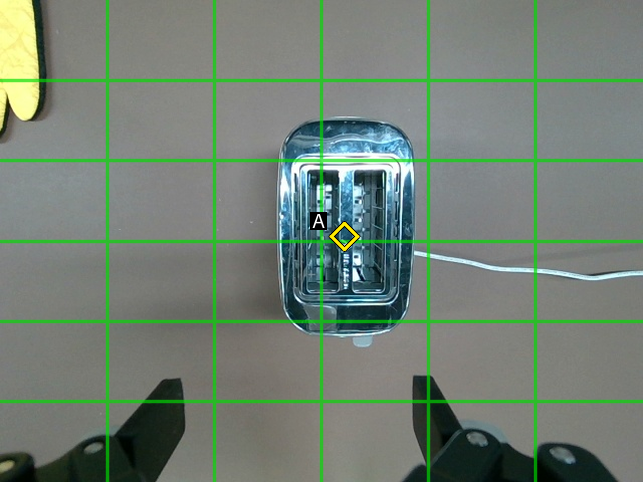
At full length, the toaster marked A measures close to twenty-four centimetres.
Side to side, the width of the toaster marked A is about fifteen centimetres.
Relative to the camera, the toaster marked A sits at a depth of forty-four centimetres.
